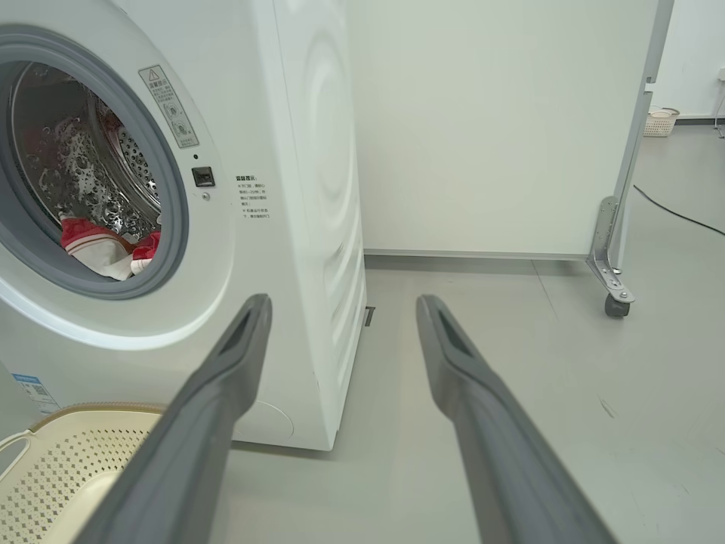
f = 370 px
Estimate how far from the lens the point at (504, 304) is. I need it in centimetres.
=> 99.5 cm.
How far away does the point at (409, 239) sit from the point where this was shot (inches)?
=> 41.8 in.
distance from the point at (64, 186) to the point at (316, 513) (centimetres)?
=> 64.6 cm.
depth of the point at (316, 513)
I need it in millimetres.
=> 529 mm.
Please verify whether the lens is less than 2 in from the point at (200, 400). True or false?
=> False.
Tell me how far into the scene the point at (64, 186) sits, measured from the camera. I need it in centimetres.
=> 56.2 cm.
